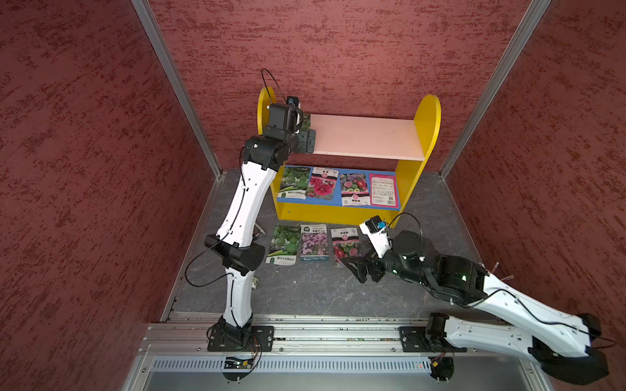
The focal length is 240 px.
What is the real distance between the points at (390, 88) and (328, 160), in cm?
45.4
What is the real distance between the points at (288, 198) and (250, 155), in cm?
45.2
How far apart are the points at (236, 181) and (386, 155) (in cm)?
79.0
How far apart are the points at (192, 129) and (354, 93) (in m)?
0.711
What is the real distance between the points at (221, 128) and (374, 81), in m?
0.691
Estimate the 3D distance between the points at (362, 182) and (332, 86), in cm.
40.1
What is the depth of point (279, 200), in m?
0.943
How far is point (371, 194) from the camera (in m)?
0.950
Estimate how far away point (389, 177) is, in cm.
101.1
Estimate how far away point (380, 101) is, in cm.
96.4
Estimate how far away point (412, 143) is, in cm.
75.4
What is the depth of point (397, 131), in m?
0.796
